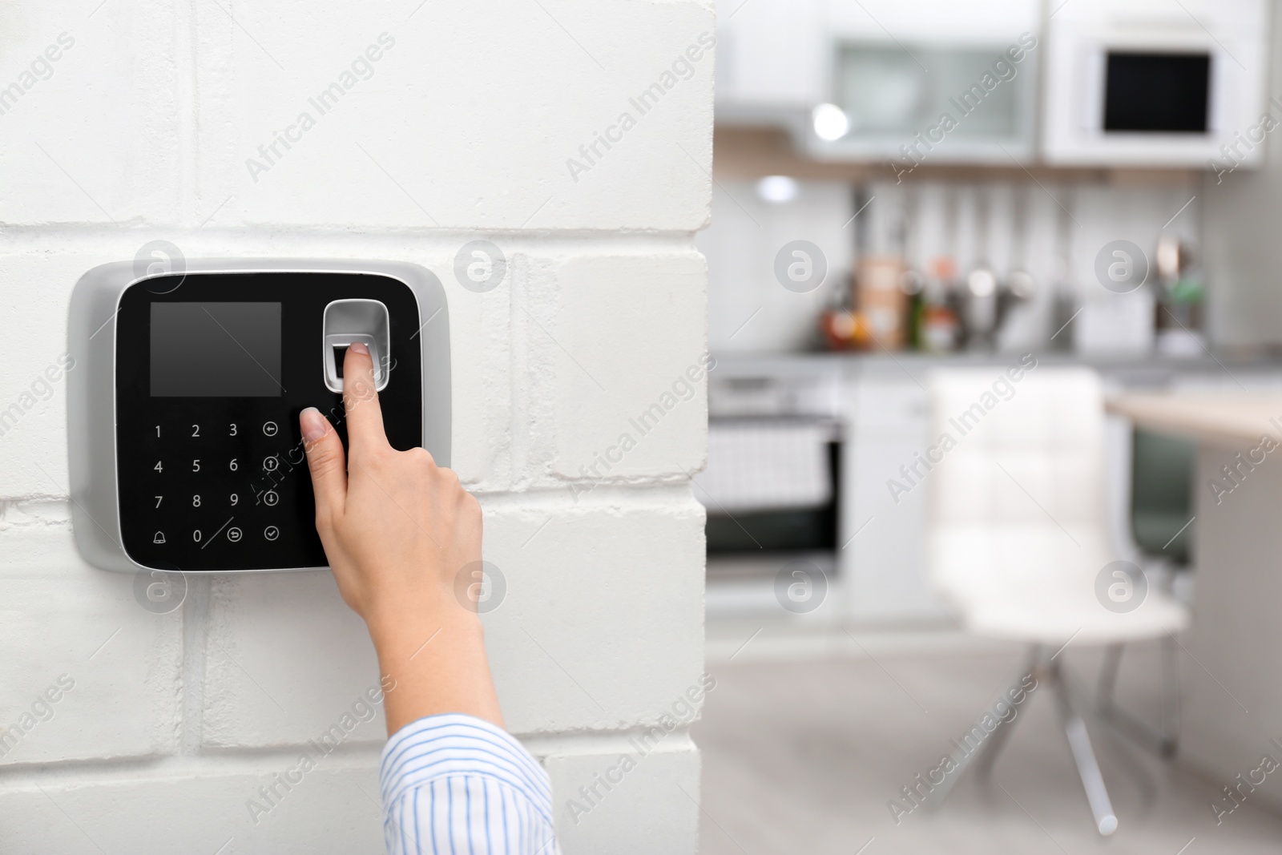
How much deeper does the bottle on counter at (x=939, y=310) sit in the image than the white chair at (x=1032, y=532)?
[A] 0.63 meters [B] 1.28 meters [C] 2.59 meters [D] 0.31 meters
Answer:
B
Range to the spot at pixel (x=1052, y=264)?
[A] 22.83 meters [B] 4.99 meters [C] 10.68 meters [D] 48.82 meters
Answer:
B
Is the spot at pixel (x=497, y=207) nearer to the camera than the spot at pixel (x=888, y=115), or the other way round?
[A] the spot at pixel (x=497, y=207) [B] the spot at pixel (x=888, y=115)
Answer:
A
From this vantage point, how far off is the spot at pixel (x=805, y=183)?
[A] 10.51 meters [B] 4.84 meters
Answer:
B
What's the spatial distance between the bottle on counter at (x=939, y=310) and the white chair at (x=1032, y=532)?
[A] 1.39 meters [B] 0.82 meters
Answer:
A
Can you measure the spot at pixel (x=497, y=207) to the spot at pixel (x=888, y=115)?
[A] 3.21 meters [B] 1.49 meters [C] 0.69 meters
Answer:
A
